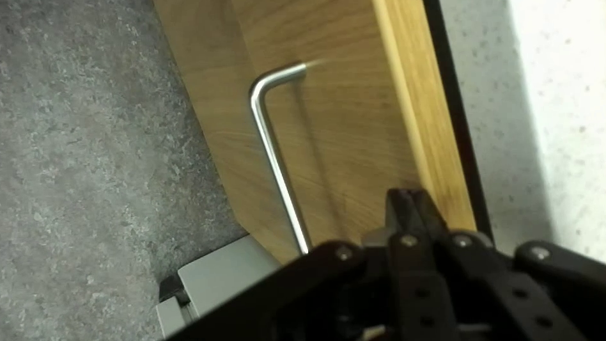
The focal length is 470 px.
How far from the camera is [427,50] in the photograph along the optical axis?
0.530ft

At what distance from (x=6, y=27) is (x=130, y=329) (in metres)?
0.610

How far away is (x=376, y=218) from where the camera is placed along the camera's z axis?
214 mm

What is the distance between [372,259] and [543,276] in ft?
0.138

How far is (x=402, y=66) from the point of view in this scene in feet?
0.527

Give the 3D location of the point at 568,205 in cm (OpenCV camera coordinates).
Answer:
(8.4, 1.1, 14.6)

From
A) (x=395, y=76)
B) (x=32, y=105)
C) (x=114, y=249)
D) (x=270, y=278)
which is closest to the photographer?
(x=270, y=278)

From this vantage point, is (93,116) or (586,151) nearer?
(586,151)

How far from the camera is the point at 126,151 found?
3.038 ft

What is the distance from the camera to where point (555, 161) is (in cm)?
14.2

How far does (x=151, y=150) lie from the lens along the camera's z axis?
0.943 m

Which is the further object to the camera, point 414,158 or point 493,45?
point 414,158

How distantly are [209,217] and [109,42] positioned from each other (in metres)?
0.395

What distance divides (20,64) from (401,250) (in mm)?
915

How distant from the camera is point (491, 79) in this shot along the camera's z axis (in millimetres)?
147

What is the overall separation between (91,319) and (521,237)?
3.143 ft

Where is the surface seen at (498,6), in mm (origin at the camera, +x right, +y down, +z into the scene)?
(57, -48, 135)

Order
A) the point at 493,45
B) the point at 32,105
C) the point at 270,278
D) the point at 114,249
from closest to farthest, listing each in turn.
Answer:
the point at 270,278, the point at 493,45, the point at 32,105, the point at 114,249

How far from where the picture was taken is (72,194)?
90.0 centimetres

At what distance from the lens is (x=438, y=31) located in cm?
16.1

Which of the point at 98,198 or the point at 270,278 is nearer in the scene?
the point at 270,278

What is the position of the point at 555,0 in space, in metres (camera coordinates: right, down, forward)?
(0.074, -0.050, 0.134)

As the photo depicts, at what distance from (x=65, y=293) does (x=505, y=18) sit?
97.7cm
